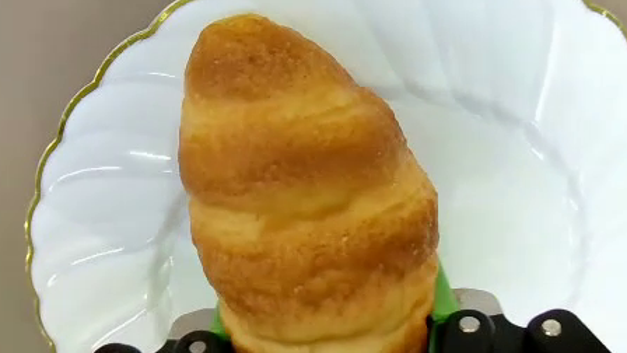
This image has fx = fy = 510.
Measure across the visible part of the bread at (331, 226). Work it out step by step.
Actual span ≈ 5.3 cm
Edges: (196, 249), (438, 208)
Apparent span = sqrt((438 - 196)^2 + (249 - 208)^2) = 245 px
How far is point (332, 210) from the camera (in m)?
0.10
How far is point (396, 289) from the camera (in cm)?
10.0
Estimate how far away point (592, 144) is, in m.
0.13
